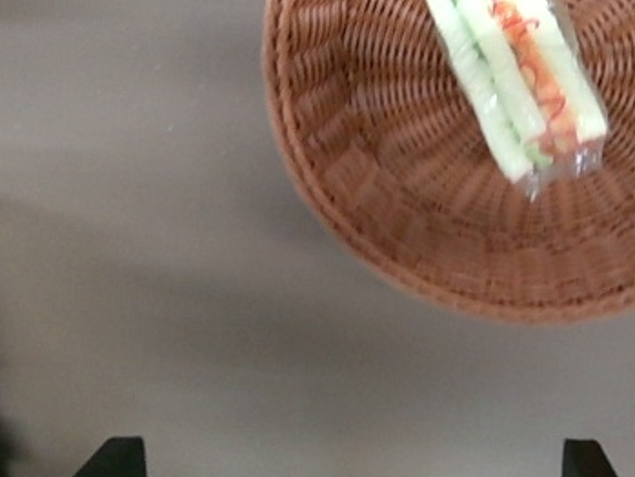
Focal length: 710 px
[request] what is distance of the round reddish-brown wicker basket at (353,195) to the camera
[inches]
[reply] The camera is 16.5 inches from the round reddish-brown wicker basket at (353,195).
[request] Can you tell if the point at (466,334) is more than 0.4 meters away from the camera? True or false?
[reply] True
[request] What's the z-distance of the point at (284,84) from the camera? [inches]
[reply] About 14.9 inches.
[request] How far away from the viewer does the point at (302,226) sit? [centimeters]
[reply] The camera is 47.7 centimeters from the point at (302,226).
